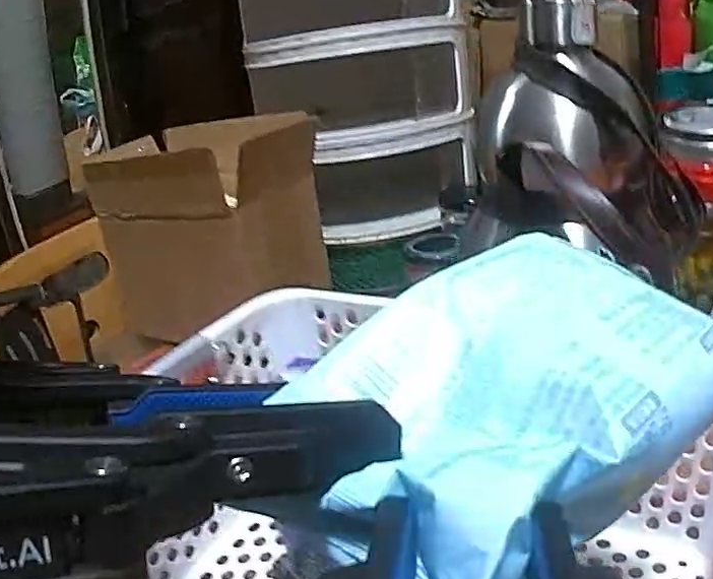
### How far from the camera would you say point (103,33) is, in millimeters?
I'd estimate 967 millimeters.

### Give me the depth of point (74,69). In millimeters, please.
I'd estimate 1977 millimeters.

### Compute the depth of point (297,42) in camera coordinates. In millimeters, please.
Depth: 571 millimeters.

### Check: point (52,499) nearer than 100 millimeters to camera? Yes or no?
yes

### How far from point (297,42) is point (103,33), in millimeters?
Looks like 596 millimeters.

